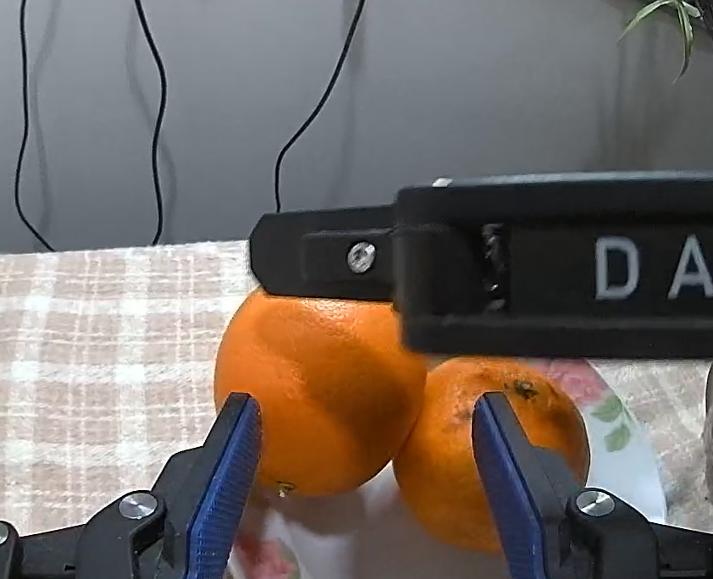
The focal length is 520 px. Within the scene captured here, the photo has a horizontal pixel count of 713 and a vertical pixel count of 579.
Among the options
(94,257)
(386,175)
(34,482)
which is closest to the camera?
(34,482)

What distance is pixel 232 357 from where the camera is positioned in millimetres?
142

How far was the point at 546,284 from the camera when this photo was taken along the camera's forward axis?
0.050 meters

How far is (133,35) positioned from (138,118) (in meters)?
0.074

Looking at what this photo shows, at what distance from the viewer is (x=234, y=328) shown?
147mm

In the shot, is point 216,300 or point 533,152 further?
point 533,152

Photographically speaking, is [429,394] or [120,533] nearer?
[120,533]

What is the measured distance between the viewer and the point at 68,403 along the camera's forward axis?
0.621ft

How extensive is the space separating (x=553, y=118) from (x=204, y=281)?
0.422 m

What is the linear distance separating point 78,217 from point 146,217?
0.068 meters

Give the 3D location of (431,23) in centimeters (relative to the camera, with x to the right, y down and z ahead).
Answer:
(6.3, -22.4, 39.5)

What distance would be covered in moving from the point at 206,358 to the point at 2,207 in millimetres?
328

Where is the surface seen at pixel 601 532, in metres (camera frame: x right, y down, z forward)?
(0.038, 0.039, 0.069)

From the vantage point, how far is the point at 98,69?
0.344 m

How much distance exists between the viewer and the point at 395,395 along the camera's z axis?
14.3cm

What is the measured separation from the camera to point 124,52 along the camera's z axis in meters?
0.340

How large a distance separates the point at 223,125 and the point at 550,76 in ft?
1.057

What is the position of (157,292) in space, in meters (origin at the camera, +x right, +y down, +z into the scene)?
(-0.098, 0.002, 0.243)

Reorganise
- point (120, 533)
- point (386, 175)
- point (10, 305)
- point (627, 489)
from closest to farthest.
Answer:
point (120, 533)
point (627, 489)
point (10, 305)
point (386, 175)

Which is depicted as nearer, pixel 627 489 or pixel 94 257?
pixel 627 489

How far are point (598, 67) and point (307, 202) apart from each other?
0.339 meters

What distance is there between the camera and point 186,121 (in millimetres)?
403

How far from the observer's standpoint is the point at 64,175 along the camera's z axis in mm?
398
